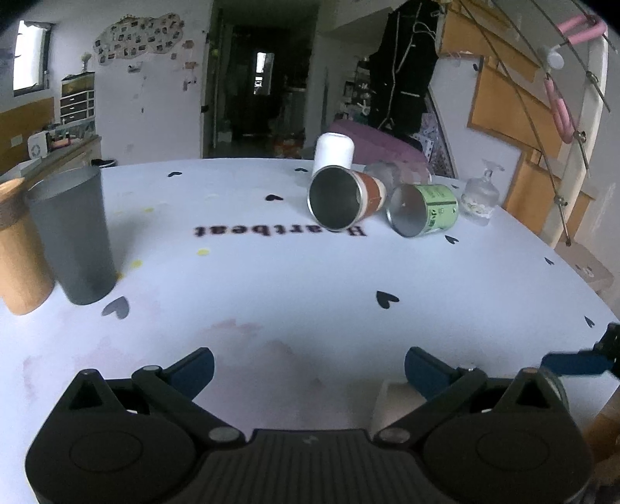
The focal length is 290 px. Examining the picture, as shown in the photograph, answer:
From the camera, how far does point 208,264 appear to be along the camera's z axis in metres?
0.28

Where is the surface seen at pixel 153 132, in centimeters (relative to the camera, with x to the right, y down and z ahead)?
(-146.5, -141.6, 217.5)

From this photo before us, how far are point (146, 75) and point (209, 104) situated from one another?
2.700ft

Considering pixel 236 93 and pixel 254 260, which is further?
pixel 236 93

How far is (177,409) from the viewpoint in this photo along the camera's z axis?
0.225ft

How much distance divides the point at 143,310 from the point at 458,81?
1012mm

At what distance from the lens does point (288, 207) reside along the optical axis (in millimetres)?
405

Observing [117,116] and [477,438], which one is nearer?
[477,438]

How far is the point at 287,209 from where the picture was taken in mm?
398

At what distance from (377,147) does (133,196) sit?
34.08 inches

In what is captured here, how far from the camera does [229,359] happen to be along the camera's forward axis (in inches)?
7.69

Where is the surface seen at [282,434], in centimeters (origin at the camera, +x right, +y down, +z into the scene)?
(-0.6, 3.4, 5.9)

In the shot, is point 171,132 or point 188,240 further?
point 171,132

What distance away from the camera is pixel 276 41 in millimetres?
3047

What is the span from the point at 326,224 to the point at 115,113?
2.85 metres

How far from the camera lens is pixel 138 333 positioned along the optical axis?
197mm

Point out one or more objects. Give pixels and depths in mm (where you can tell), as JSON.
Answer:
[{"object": "green cup", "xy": [422, 209], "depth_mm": 338}, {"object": "white cup", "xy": [333, 153], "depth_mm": 407}, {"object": "brown-banded cup", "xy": [341, 196], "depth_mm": 342}, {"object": "glass jar", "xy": [481, 194]}, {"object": "orange cup", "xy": [18, 248]}, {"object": "grey cup", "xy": [72, 237], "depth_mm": 167}]

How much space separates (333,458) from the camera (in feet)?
0.17
